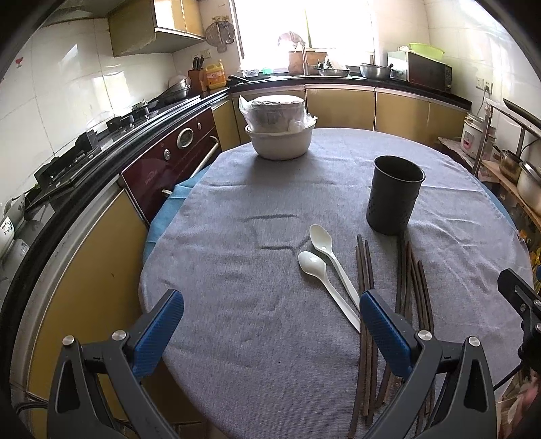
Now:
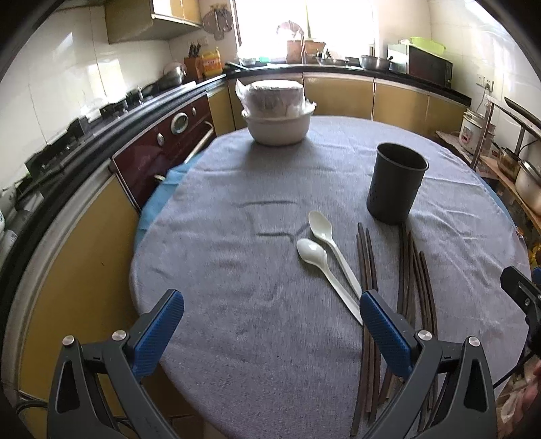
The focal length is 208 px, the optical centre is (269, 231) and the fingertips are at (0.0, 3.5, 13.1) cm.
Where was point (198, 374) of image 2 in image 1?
[204, 379]
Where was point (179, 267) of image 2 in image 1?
[187, 279]
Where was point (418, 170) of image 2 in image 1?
[414, 182]
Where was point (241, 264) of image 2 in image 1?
[246, 277]
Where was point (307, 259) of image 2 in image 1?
[308, 271]
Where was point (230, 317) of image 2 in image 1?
[235, 326]
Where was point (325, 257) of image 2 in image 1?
[325, 268]
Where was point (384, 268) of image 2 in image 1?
[382, 278]
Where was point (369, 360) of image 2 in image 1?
[366, 364]
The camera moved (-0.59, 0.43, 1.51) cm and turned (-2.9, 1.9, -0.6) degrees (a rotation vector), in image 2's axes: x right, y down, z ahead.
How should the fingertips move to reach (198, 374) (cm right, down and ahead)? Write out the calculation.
In image 1: (204, 379)
Lens distortion: too large to triangulate
Depth ≈ 16.8 cm
Right of the camera ≈ -7.4 cm
Down from the camera ≈ 14.7 cm
Offset = (right, down, depth) - fingertips = (-7.4, 14.7, 16.8) - (0.0, 3.5, 13.1) = (-7.4, 11.2, 3.7) cm
Between the fingers? no
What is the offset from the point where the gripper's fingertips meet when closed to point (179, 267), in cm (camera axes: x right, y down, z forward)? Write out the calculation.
In image 1: (187, 279)
Lens distortion: small
Without the rotation = (187, 279) rotated by (2.9, -1.9, 0.6) degrees = (179, 268)
Disparity in y = 268 - 267 = 1 px, too small to triangulate
Depth ≈ 26.4 cm
Right of the camera ≈ -12.4 cm
Down from the camera ≈ 4.9 cm
Offset = (right, down, depth) - fingertips = (-12.4, 4.9, 26.4) - (0.0, 3.5, 13.1) = (-12.4, 1.4, 13.3) cm
Between the fingers? no
